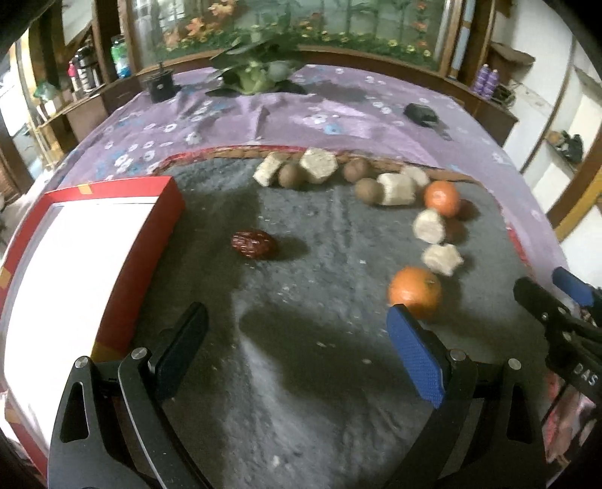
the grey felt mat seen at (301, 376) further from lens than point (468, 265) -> no
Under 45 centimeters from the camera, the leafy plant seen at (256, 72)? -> yes
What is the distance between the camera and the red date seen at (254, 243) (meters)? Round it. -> 0.14 meters
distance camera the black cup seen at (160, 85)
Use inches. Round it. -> 13 inches
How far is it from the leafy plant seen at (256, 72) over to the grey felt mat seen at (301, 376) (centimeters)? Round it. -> 39 centimeters
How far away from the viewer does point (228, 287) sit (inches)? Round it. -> 5 inches
